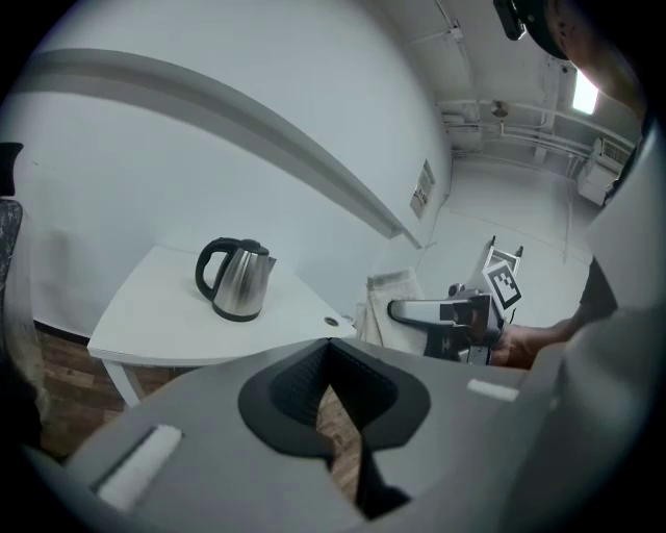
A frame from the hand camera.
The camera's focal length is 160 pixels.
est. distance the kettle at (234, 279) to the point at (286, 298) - 32.7 cm
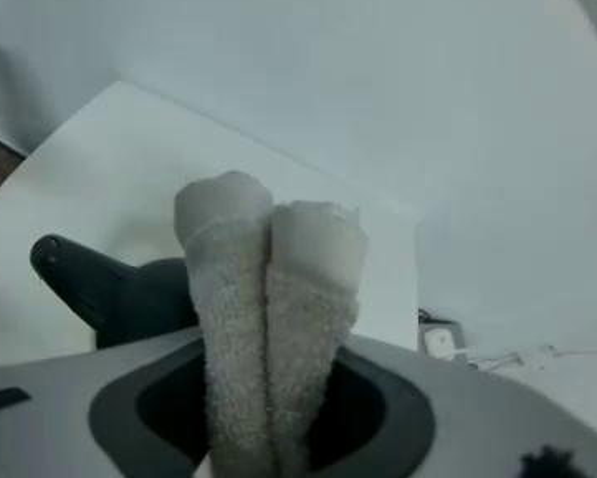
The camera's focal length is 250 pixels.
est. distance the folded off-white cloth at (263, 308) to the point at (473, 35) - 43.3 cm
